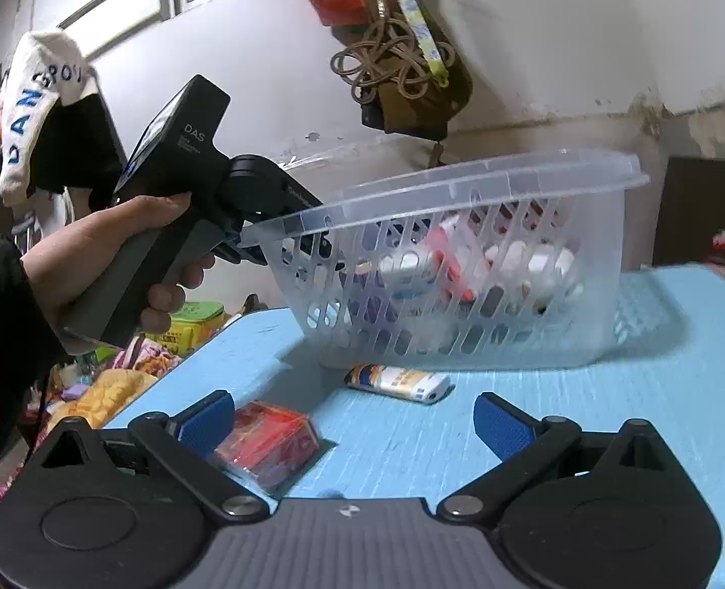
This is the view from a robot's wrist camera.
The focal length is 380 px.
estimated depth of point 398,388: 23.1 cm
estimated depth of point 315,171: 102.9 cm
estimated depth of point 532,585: 3.5 cm
